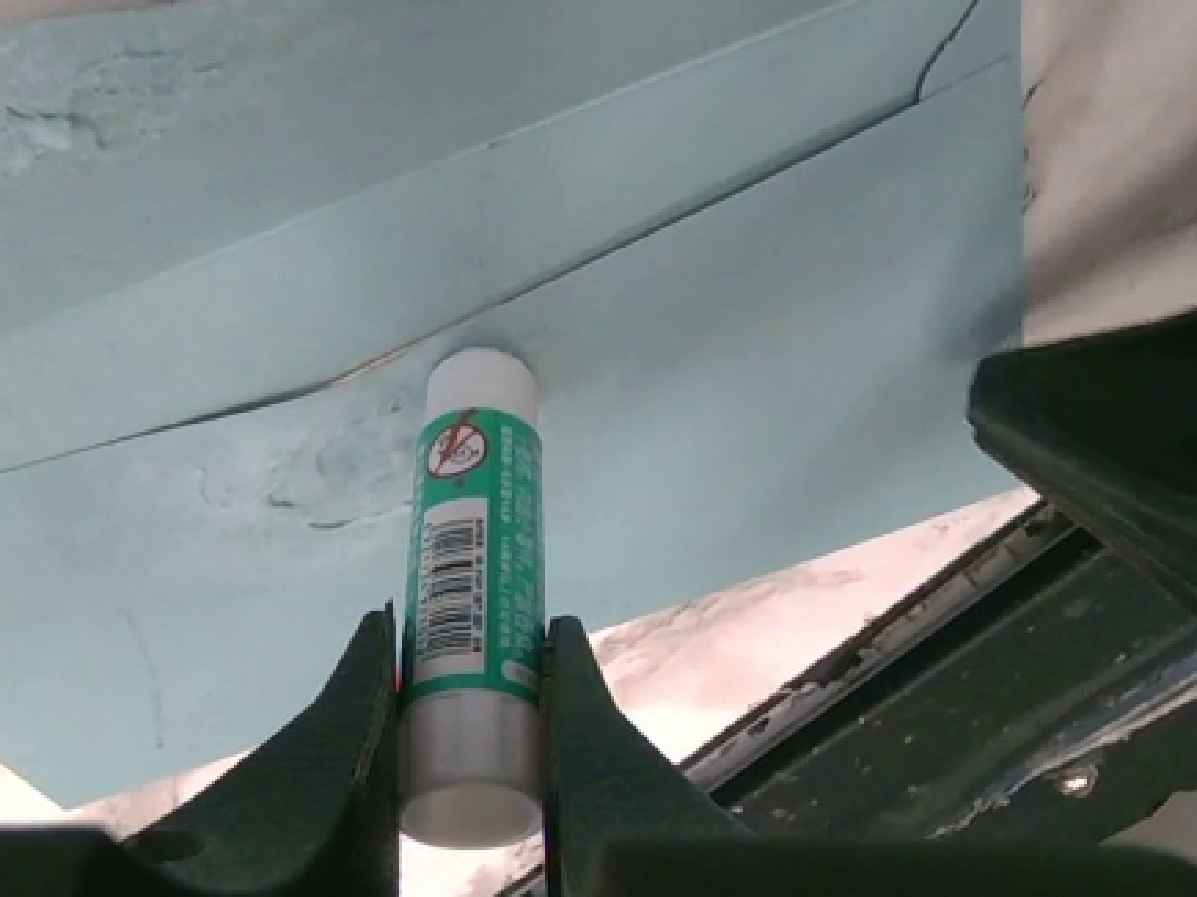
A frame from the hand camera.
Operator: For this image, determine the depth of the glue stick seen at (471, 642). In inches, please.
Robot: Approximately 5 inches.
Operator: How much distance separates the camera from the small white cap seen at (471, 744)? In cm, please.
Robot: Approximately 13 centimeters.
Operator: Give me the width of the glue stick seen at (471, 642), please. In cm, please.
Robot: Approximately 2 centimeters.
